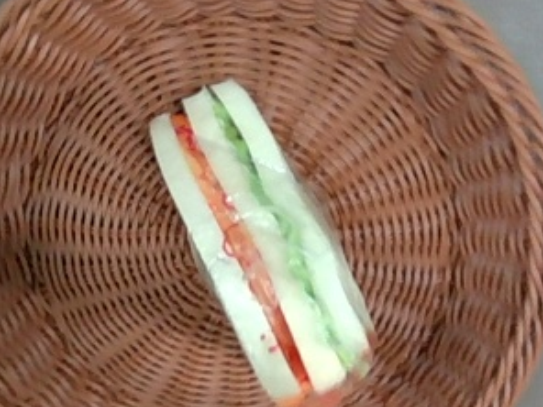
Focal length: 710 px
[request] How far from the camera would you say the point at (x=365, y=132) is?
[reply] 34.4cm
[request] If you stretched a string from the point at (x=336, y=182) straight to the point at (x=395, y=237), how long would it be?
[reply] 4.0cm
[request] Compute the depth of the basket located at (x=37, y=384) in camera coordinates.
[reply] 35.7cm
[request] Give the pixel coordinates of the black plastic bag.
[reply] I can't spot any black plastic bag.
